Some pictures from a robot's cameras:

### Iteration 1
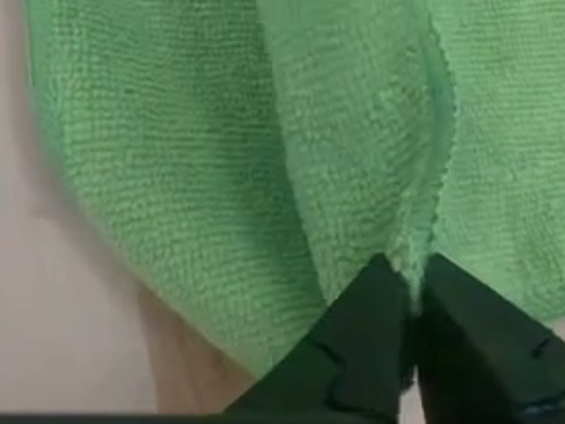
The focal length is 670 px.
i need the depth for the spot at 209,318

around 13.3 cm


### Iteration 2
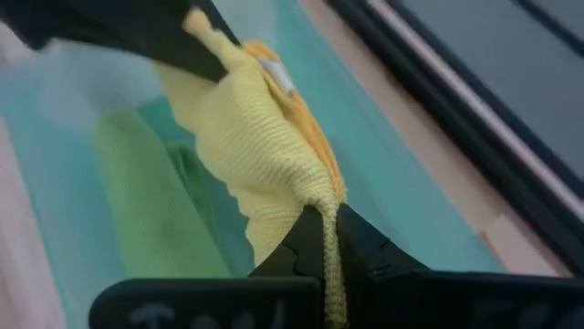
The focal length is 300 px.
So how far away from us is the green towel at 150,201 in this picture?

around 18.3 cm

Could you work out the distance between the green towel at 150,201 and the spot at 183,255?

around 4.0 cm

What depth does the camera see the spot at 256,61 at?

around 13.5 cm

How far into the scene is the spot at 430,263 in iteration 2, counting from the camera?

around 20.7 cm

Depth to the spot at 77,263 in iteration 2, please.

around 20.7 cm

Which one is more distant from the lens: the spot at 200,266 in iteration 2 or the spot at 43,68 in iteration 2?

the spot at 43,68 in iteration 2

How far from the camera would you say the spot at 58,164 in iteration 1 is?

around 13.3 cm

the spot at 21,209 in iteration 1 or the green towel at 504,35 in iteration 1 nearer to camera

the spot at 21,209 in iteration 1

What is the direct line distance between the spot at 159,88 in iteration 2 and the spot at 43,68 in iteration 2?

around 11.2 cm

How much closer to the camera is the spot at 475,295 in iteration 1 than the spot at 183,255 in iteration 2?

8.8 cm

